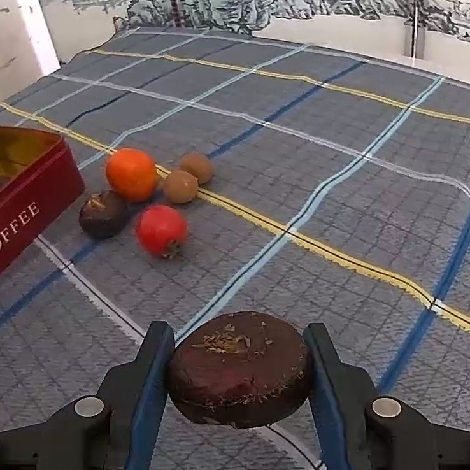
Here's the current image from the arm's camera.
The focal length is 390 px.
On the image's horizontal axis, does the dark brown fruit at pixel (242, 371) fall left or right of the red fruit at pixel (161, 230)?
right
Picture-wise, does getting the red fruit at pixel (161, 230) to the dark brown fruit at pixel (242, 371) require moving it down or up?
down
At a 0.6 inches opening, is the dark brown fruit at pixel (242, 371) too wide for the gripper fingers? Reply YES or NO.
YES
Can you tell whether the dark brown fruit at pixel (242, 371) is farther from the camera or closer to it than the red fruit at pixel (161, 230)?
closer
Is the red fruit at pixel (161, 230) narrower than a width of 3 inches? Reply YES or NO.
YES
